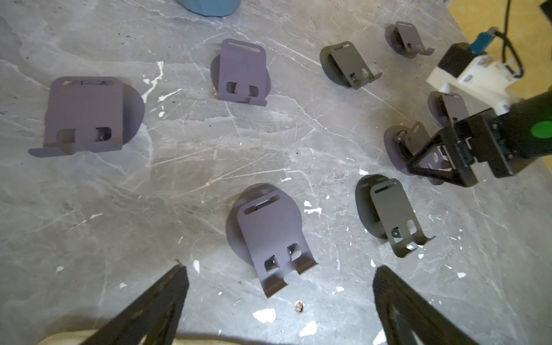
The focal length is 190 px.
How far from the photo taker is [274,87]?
28.1 centimetres

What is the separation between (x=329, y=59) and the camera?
33.4cm

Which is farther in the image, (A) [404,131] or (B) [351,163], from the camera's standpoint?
(A) [404,131]

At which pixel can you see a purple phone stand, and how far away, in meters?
[270,236], 0.196 meters

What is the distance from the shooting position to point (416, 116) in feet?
1.157

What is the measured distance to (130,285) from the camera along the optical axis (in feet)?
0.551

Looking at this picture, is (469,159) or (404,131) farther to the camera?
(404,131)

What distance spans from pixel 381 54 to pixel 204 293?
468mm

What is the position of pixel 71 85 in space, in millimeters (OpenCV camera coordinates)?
(-202, -75, 189)

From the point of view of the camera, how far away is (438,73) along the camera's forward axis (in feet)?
0.738

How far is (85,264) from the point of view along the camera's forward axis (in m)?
0.164

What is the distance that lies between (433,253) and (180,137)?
0.362m

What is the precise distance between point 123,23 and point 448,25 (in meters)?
0.726

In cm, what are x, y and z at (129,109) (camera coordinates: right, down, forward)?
(-16.3, -6.0, 21.3)

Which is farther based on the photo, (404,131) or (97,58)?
(404,131)

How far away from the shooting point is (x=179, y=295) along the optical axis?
3.61 inches

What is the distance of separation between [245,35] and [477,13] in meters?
0.670

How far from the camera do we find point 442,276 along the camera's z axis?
0.857 feet
